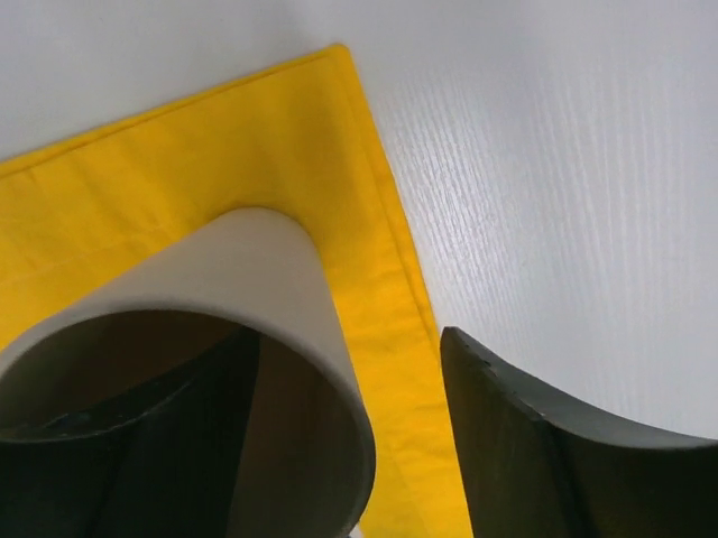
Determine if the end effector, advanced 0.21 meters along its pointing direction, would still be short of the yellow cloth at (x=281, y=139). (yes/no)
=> No.
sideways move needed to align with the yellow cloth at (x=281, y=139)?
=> 0.030 meters to the left or so.
